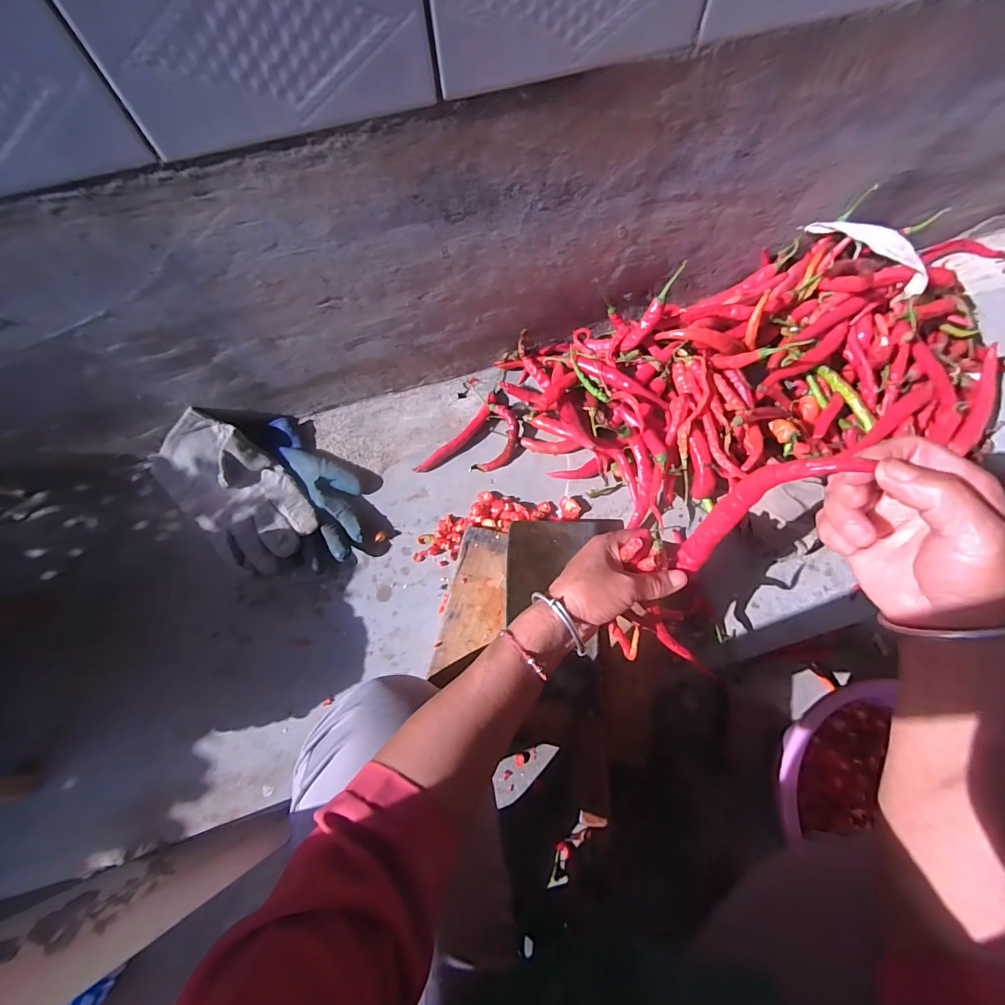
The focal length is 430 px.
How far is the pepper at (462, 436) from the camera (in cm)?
57.1
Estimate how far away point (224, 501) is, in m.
0.507
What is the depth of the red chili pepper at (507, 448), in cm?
56.5
